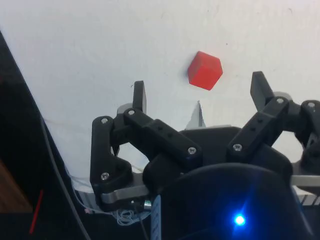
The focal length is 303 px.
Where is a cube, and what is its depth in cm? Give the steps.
Position in the image: (205, 71)
Opposite edges: (199, 86), (211, 55)
Apparent span = √((211 - 199)² + (86 - 55)²) = 33 px
Physical span ≈ 6.5 cm
Depth = focal length × physical span / apparent span = 303 × 6.5 / 33 = 59.7 cm
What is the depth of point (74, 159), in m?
0.85
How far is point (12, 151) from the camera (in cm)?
125.0
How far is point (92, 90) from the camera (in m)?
0.68
